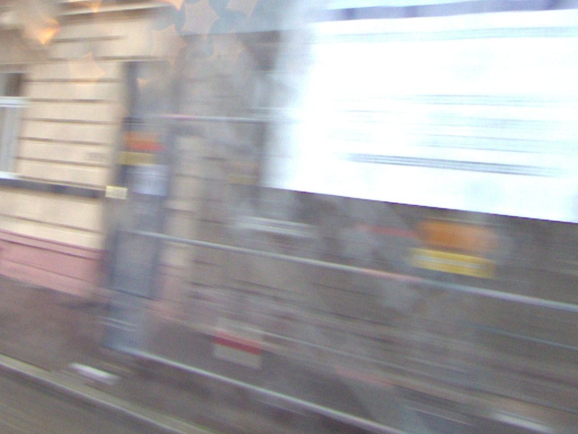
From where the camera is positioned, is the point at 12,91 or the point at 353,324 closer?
the point at 353,324

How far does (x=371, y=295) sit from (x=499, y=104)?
3093mm

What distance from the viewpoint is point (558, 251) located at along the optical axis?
581 cm

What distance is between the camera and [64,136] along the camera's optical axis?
840 cm

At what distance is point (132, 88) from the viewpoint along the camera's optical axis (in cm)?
826

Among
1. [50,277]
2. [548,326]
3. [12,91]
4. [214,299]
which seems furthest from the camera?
[12,91]

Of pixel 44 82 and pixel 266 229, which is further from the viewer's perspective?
pixel 44 82

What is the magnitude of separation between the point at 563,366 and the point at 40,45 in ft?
25.9

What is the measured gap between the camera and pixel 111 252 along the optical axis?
26.7 ft

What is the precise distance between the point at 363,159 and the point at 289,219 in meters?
3.63

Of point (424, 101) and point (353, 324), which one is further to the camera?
point (353, 324)

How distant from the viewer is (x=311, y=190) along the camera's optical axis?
4.24 metres

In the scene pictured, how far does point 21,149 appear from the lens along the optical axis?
341 inches

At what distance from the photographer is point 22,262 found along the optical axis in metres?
8.48

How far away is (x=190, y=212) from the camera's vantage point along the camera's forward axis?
7259mm

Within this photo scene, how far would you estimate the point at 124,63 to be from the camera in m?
8.03

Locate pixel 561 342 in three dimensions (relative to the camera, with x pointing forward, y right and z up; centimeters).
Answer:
(576, 249, -113)

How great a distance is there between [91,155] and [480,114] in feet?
19.7

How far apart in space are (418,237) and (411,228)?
259 millimetres

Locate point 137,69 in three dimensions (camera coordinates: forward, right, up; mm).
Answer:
(8195, -2246, 2104)

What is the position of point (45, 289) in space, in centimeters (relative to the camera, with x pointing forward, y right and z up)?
(804, -360, -104)

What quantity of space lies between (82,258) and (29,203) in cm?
143

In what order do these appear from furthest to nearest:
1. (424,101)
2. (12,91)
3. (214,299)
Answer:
(12,91), (214,299), (424,101)
